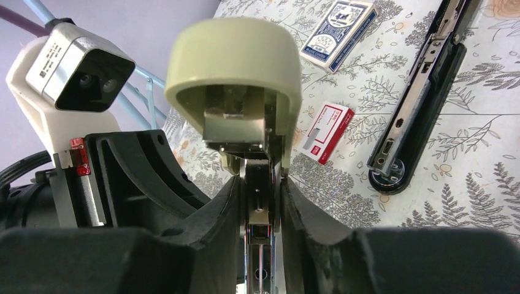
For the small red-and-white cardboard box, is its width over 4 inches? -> no
